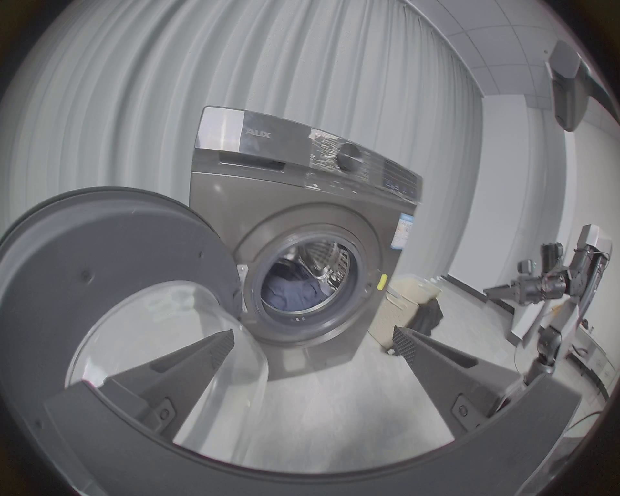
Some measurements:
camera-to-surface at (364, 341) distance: 85.6 centimeters.
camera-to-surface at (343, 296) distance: 54.2 centimeters.
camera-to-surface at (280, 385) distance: 54.8 centimeters.
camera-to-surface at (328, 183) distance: 33.5 centimeters.
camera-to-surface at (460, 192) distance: 151.2 centimeters.
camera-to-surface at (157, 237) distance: 11.0 centimeters.
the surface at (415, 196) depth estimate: 43.3 centimeters.
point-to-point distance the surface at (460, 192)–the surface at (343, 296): 210.9 centimeters.
